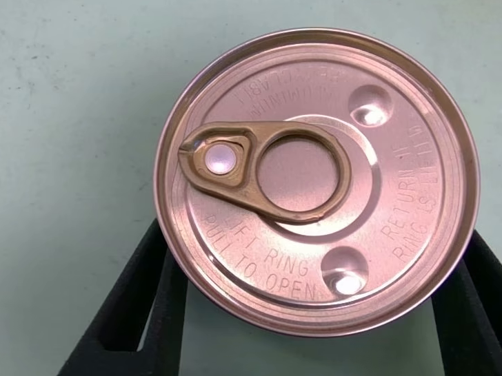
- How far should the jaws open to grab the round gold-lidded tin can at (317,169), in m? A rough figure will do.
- About 0.07 m across.
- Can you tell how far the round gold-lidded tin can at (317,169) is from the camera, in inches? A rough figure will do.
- The depth is 4 in.
